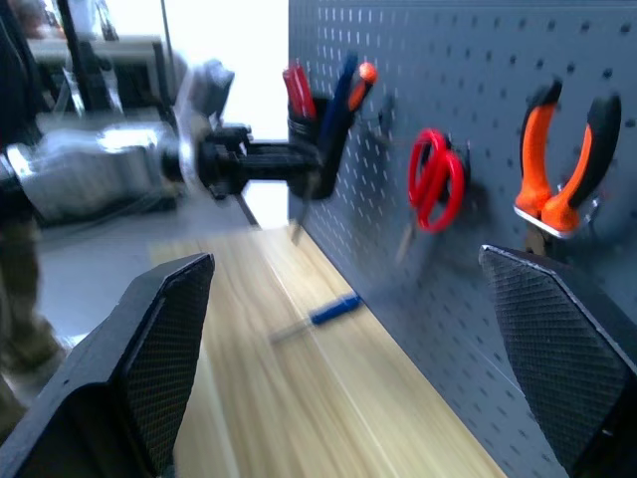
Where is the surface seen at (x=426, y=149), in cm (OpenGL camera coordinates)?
(10.2, 7.8, -35.0)

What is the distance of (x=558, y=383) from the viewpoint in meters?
0.073

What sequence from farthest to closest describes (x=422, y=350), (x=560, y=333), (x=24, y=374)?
(x=24, y=374) → (x=422, y=350) → (x=560, y=333)

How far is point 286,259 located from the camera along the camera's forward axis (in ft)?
2.225

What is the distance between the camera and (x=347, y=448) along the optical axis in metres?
0.388

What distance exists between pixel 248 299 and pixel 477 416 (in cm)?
33.8

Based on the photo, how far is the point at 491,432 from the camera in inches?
15.53

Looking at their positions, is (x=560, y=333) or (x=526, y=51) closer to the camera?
(x=560, y=333)

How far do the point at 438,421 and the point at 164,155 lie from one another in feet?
1.276

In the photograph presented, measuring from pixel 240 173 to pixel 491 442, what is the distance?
36.8 cm

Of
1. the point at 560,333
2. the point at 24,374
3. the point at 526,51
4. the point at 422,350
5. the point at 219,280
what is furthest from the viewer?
the point at 24,374

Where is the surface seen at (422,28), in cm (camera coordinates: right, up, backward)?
(10.6, 20.1, -37.4)

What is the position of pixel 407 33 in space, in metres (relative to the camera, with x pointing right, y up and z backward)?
(0.097, 0.207, -0.396)

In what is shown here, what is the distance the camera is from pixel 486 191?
0.334m

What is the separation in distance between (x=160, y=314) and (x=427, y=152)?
12.69 inches

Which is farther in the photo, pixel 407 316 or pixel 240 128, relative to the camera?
pixel 407 316

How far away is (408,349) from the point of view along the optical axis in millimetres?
510

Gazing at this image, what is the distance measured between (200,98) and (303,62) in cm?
34.7

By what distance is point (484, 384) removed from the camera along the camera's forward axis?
398 mm

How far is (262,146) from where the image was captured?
1.255ft

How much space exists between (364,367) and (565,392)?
16.88 inches

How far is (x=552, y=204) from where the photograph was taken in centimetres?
23.0

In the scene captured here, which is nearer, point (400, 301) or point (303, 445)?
point (303, 445)
